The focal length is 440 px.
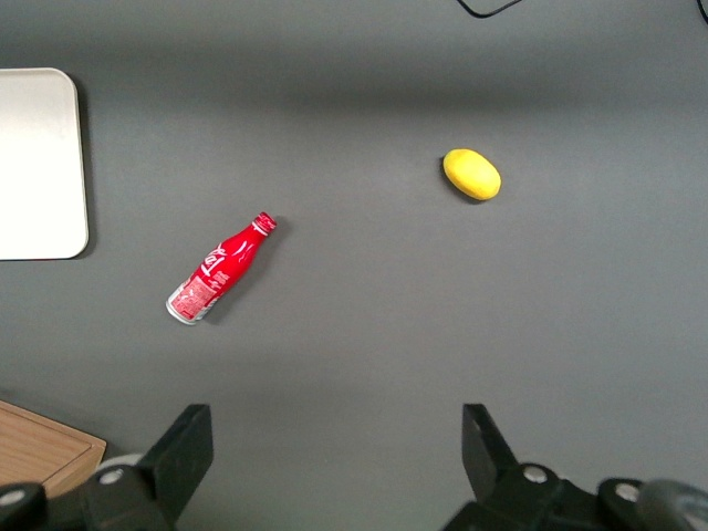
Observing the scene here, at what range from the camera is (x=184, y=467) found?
0.398ft

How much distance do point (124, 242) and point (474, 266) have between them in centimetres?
47.3

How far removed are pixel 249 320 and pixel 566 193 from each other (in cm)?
46.2

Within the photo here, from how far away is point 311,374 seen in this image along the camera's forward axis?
2.018ft

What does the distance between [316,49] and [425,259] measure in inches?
12.11

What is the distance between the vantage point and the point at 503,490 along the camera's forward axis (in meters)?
0.098

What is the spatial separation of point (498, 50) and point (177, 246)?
0.494 m

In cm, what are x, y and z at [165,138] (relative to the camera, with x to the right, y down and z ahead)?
(-25.7, -16.2, 57.9)

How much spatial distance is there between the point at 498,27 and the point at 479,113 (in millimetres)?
108

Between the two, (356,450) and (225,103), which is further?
(356,450)

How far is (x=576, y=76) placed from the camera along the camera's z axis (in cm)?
57.4

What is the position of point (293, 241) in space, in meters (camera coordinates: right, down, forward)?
(-0.090, -0.028, 0.593)

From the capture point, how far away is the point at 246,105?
22.59 inches

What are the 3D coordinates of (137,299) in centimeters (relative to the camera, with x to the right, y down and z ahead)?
(-30.4, 5.0, 60.0)

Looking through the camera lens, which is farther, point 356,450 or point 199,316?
point 356,450

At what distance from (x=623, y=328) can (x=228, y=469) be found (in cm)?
59.3

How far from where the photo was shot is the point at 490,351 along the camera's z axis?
0.614 meters

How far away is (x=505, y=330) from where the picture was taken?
61.0 cm

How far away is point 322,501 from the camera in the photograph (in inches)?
25.25

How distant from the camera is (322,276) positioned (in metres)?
0.600
